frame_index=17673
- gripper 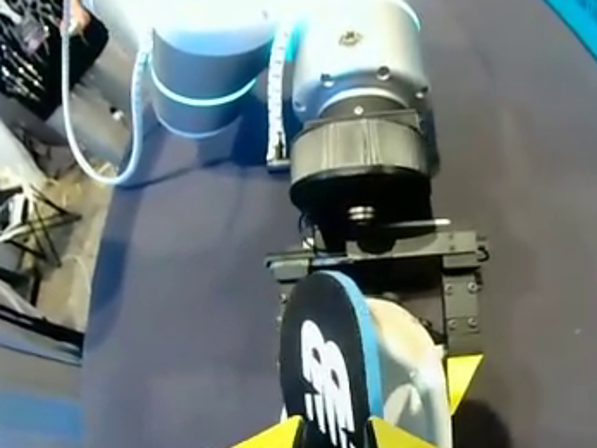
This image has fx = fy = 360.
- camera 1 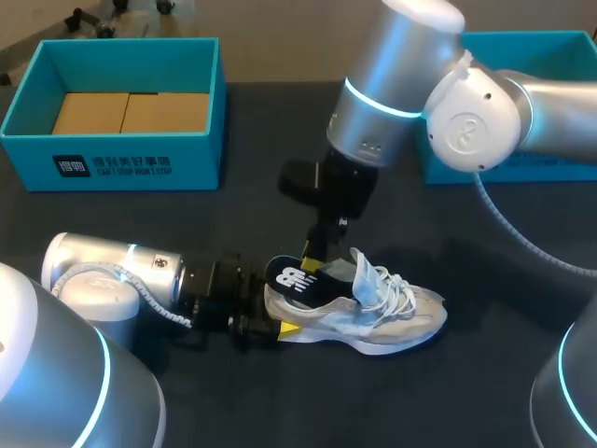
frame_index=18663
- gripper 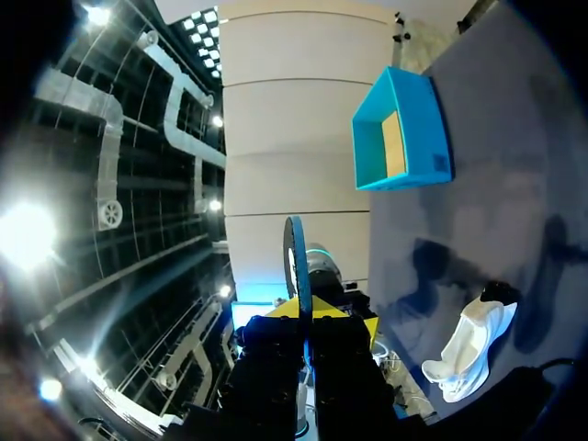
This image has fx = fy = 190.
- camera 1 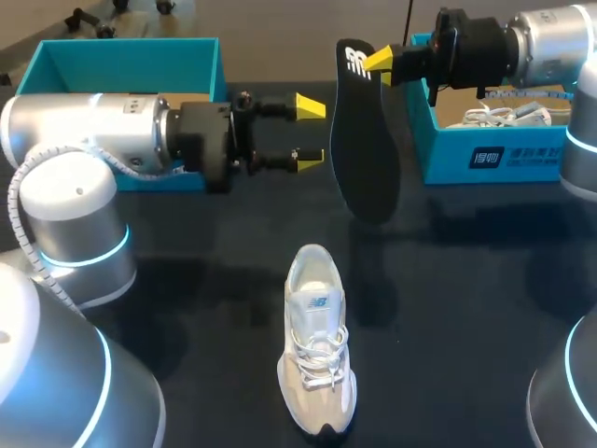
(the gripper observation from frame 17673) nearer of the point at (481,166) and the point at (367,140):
point at (367,140)
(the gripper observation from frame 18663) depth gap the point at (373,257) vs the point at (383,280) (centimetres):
13
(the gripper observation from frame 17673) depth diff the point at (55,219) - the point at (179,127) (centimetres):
171
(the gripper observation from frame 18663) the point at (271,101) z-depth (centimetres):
163
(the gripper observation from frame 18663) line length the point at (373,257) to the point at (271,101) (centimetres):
172
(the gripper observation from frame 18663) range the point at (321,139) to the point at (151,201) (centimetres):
374
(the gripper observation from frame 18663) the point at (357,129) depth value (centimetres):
69
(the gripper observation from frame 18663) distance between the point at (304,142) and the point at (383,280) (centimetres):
153
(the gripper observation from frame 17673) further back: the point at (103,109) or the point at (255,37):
point at (103,109)
